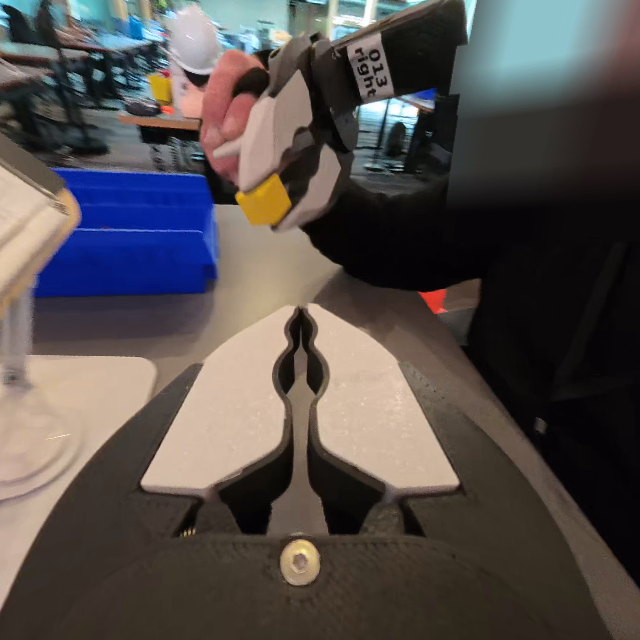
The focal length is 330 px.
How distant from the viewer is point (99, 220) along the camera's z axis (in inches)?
21.47

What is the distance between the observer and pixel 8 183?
23.6 cm

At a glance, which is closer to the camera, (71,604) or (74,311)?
(71,604)

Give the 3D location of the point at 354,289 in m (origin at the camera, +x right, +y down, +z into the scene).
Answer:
(0.053, -0.048, 0.544)

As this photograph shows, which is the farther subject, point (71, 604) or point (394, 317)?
point (394, 317)

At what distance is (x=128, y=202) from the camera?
1.790 feet

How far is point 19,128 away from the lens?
3.333 meters

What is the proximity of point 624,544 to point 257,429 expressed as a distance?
15.24 inches

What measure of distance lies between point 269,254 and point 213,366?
52.1 centimetres

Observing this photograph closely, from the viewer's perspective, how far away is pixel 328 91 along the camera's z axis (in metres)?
0.235

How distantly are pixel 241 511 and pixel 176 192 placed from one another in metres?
0.599

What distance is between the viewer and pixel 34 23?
13.317ft

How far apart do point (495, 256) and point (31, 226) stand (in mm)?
472

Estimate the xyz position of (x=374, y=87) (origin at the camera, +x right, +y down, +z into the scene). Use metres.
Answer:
(0.039, -0.173, 0.257)

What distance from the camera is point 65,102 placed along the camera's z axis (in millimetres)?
3445

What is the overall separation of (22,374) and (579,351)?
0.528 meters

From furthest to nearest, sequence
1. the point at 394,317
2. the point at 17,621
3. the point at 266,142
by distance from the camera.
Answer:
the point at 394,317 > the point at 266,142 > the point at 17,621

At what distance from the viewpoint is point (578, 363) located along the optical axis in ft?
1.054

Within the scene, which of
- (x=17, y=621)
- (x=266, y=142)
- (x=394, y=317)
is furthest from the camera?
(x=394, y=317)

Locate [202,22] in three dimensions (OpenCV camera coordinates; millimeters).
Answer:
(-485, -1203, 1365)

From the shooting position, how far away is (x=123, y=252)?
15.61 inches

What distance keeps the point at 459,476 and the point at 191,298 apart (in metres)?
0.454
